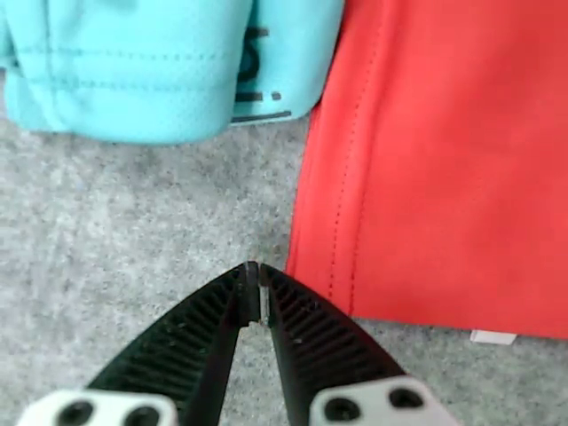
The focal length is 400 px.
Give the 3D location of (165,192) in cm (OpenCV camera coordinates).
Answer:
(-3.4, -0.5, 12.7)

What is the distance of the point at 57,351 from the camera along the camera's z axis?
0.448ft

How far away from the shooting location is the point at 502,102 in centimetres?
12.1

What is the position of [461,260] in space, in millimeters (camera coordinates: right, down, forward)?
(60, 17, 129)

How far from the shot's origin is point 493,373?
14.1 centimetres

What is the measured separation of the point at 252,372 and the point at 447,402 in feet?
0.229

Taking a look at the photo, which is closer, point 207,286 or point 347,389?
point 347,389

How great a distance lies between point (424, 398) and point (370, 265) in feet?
0.184

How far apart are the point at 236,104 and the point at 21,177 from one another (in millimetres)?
73

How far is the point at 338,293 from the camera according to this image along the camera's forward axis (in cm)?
12.7

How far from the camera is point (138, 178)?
0.126 m

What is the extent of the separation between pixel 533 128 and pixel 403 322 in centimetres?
7.3

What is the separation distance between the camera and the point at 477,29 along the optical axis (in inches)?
4.54

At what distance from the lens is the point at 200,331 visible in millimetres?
95

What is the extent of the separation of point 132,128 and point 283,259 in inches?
2.50

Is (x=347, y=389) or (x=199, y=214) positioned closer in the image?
(x=347, y=389)

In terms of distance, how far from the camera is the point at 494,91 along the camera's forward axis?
0.392 feet

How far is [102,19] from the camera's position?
0.084 metres

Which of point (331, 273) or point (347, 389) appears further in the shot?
point (331, 273)

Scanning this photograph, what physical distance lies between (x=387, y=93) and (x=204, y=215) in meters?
0.067

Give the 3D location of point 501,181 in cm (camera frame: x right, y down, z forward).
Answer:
(7.1, -0.8, 12.5)
